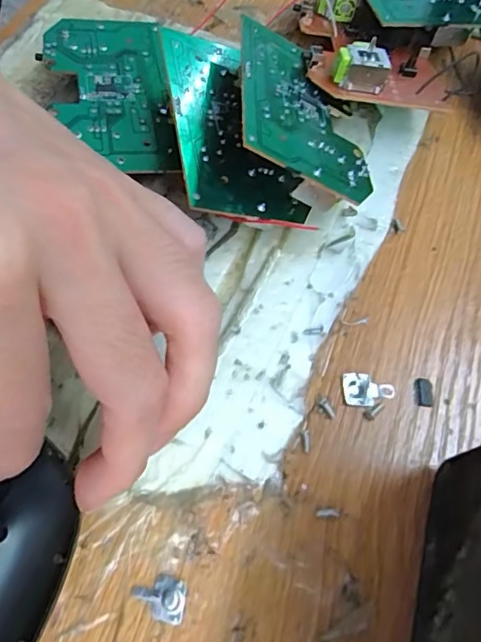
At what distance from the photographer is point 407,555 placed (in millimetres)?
170

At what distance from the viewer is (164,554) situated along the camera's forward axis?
0.16 metres

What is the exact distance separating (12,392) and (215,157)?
0.11 meters

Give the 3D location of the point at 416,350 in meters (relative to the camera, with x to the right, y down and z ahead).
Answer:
(0.058, 0.007, 0.190)

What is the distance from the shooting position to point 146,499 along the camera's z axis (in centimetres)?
16.7

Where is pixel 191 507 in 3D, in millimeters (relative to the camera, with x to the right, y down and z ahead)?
(-16, 52, 168)

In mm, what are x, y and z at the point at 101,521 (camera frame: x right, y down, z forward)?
(-42, 56, 165)

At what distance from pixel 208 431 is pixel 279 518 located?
0.03 m

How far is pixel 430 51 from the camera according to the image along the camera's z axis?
220mm

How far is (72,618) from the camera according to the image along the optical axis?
6.20 inches

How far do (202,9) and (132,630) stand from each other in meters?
0.26

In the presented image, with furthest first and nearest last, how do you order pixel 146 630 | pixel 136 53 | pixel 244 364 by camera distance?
1. pixel 136 53
2. pixel 244 364
3. pixel 146 630

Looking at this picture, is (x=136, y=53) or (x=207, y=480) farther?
(x=136, y=53)

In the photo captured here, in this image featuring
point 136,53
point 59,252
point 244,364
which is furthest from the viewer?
point 136,53

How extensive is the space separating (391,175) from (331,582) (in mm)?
144

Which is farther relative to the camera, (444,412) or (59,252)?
(444,412)

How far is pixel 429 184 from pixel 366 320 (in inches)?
2.70

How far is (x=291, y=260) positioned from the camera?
0.646 ft

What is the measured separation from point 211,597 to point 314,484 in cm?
4.2

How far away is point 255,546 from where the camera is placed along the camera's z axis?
6.57 inches

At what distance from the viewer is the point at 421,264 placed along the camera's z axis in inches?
7.96

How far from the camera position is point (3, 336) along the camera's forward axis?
101 millimetres

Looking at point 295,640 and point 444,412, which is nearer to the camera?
point 295,640
